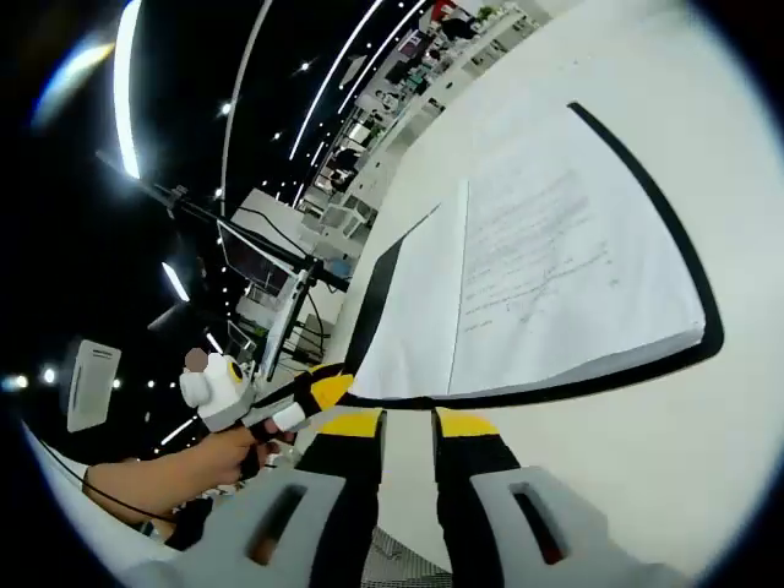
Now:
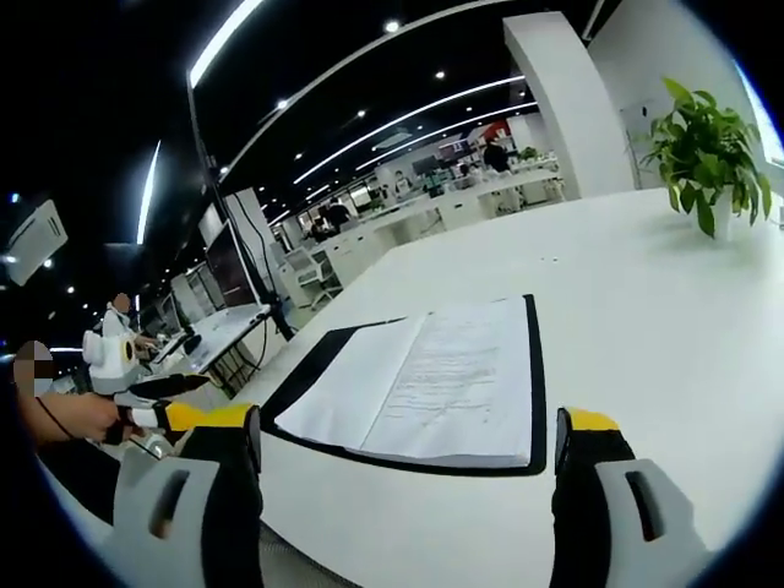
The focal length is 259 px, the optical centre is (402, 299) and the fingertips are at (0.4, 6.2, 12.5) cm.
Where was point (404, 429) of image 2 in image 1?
[499, 339]
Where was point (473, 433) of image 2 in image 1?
[603, 308]
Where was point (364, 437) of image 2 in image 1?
[449, 373]
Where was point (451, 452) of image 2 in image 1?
[583, 359]
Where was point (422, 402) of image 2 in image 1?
[507, 288]
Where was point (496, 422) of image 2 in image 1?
[631, 276]
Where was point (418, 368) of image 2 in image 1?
[484, 243]
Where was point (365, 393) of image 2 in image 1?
[434, 312]
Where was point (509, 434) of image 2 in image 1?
[663, 290]
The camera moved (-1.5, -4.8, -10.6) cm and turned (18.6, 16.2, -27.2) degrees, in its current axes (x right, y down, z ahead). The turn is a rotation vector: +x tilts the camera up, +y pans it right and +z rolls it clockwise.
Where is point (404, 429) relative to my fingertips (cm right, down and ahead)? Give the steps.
Match in image 1: (499, 339)
Lens distortion: too large to triangulate
Estimated depth ≈ 27.0 cm
Right of the camera ≈ 0.3 cm
Down from the camera ≈ 14.8 cm
Offset = (right, down, depth) − fingertips = (0.3, 14.8, 27.0) − (0.4, 6.2, 12.5) = (-0.1, 8.6, 14.5) cm
Between the fingers? no
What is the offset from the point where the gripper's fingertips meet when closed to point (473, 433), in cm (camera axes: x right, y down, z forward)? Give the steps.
Match in image 1: (603, 308)
Lens distortion: too large to triangulate
Estimated depth ≈ 22.7 cm
Right of the camera ≈ 7.1 cm
Down from the camera ≈ 13.3 cm
Offset = (right, down, depth) − fingertips = (7.1, 13.3, 22.7) − (0.4, 6.2, 12.5) = (6.7, 7.1, 10.2) cm
Between the fingers? no
